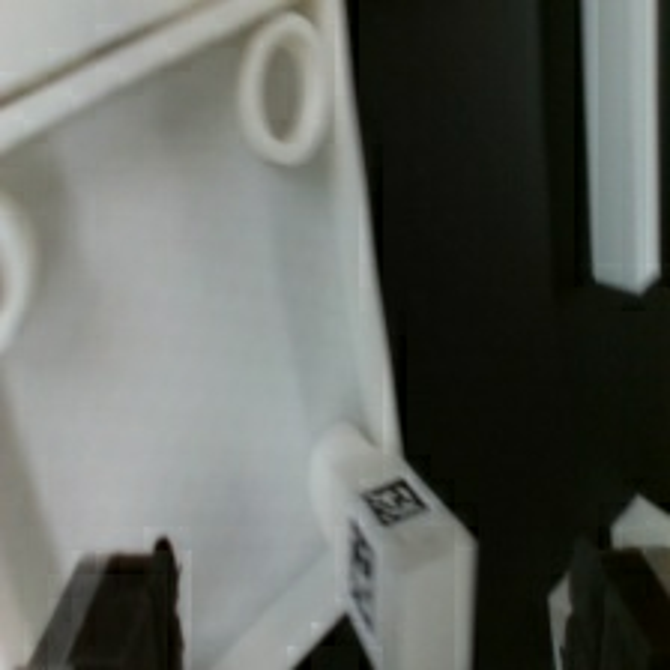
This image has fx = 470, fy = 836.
(1) Looking at this photo, what's the depth of the leg at pixel (393, 539)? [inches]
Solution: 7.0 in.
(2) Camera distance of the point at (133, 151)? [inches]
Solution: 7.6 in.
(3) the depth at the point at (216, 390)? [inches]
Solution: 8.6 in.
(4) the depth at the empty socket at pixel (285, 85)? [inches]
Solution: 8.1 in.
(5) Which lies at the greater depth: the point at (650, 396) or the white strip at pixel (617, 151)?
Solution: The point at (650, 396).
(6) depth of the point at (375, 174)
[inches]
Solution: 9.4 in.
(7) Give me the depth of the point at (644, 166). [inches]
Solution: 10.9 in.
